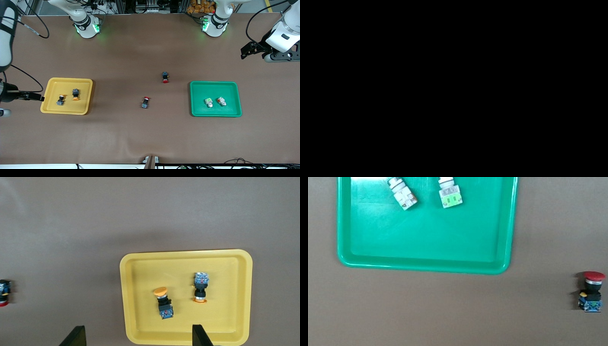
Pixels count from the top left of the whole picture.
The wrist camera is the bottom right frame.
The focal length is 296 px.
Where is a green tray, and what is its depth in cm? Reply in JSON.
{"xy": [427, 258], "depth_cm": 60.1}
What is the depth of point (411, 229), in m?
0.591
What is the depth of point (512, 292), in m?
0.614
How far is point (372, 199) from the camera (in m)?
0.580
